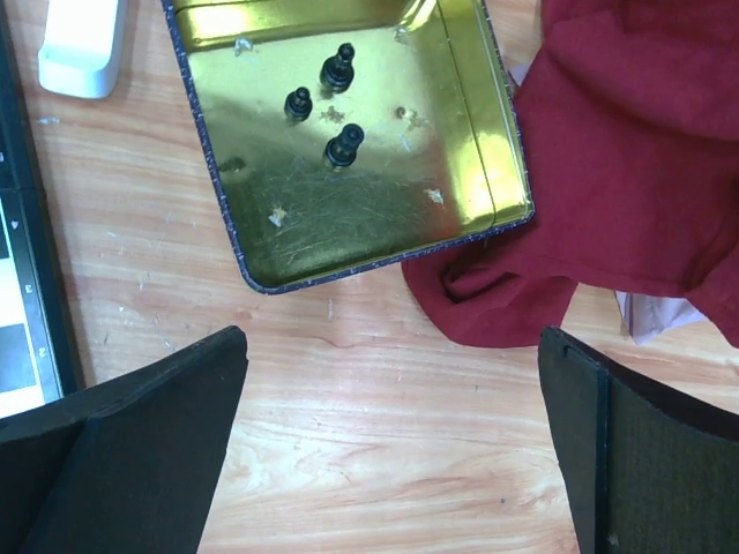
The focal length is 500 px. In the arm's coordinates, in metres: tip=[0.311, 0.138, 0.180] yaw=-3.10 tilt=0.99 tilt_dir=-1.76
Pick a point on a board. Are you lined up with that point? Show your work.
Board: at (2, 360)
Spot straight below the gripper: (313, 328)
Offset right in the image ≈ -0.150 m
Offset up in the image ≈ -0.015 m
Image right, in the arm's axes = (cos(yaw), sin(yaw)) = (cos(-3.10), sin(-3.10)) = (-0.999, -0.042)
Image up, in the arm's axes = (-sin(yaw), cos(yaw)) = (0.042, -0.999)
Move = offset right · image right + offset up · image up = -0.150 · (-0.999, -0.042) + (-0.015) · (0.042, -0.999) = (0.149, 0.021) m
Goal = tip + move = (0.311, 0.138) + (0.149, 0.021) = (0.460, 0.159) m
Distance to move = √(0.149² + 0.021²) = 0.150 m
Lined up (within 0.02 m)? 0.150 ≥ 0.02, so no
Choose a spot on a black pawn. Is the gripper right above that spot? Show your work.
Black pawn: at (342, 147)
Spot straight below the gripper: (313, 328)
Offset right in the image ≈ 0.009 m
Offset up in the image ≈ 0.101 m
Image right, in the arm's axes = (cos(yaw), sin(yaw)) = (cos(-3.10), sin(-3.10)) = (-0.999, -0.042)
Image up, in the arm's axes = (-sin(yaw), cos(yaw)) = (0.042, -0.999)
Move = offset right · image right + offset up · image up = 0.009 · (-0.999, -0.042) + 0.101 · (0.042, -0.999) = (-0.005, -0.101) m
Goal = tip + move = (0.311, 0.138) + (-0.005, -0.101) = (0.306, 0.037) m
Distance to move = √((-0.005)² + (-0.101)²) = 0.101 m
Lined up (within 0.02 m)? 0.101 ≥ 0.02, so no
